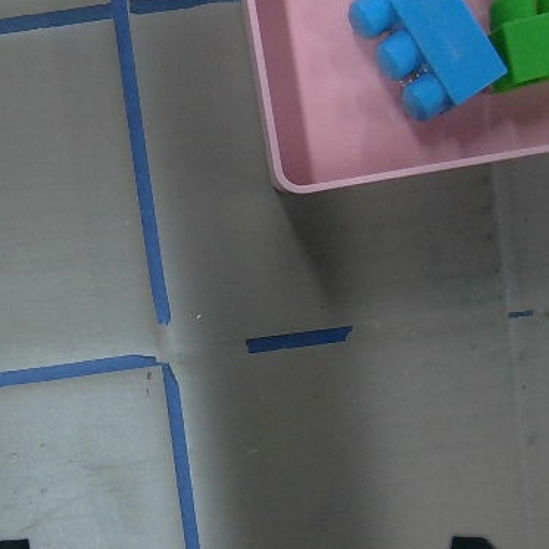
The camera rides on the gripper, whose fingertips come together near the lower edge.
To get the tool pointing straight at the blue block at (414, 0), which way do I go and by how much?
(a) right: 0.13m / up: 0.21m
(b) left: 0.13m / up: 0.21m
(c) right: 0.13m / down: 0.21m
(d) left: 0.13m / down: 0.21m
a
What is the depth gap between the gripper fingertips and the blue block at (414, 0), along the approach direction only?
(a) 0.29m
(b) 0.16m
a
